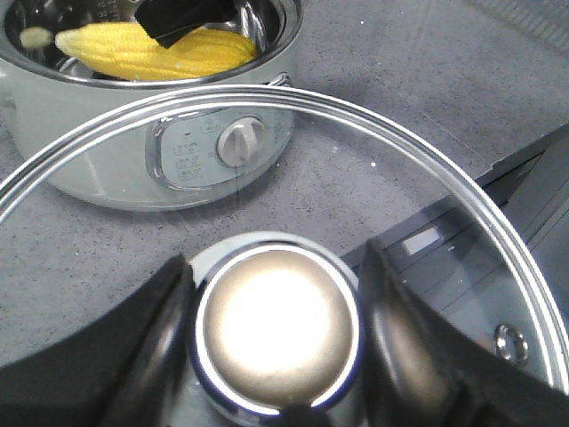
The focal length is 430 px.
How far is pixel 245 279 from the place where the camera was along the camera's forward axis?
4.28 inches

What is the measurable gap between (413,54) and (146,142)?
16.73 inches

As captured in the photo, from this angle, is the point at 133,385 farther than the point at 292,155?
No

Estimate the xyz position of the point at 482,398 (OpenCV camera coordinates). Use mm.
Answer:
(29, 30, 64)

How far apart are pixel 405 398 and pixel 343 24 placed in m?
0.61

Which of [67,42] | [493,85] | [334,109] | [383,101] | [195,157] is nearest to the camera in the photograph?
[334,109]

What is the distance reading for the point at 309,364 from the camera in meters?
0.10

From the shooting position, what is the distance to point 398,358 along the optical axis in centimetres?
9.0

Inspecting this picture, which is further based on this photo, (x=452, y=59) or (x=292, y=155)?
(x=452, y=59)

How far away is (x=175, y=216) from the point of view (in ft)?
1.21

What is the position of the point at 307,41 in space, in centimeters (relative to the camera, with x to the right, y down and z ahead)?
(2.9, -20.3, 58.4)

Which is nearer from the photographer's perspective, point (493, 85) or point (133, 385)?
point (133, 385)

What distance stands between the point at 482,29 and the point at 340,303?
2.184 feet

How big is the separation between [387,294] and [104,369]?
6.2cm

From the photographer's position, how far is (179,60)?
360 mm

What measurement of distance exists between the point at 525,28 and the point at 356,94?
347 mm

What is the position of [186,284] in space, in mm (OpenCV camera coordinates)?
(-24, 22, 107)

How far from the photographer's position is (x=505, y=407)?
0.202 ft

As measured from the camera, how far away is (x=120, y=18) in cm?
43.3

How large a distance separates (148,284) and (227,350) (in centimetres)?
2.3

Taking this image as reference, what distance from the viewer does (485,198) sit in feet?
0.62

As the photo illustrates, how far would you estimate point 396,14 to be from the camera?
66.0 cm

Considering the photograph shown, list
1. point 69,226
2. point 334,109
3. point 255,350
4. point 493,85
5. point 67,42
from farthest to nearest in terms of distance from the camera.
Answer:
point 493,85, point 67,42, point 69,226, point 334,109, point 255,350
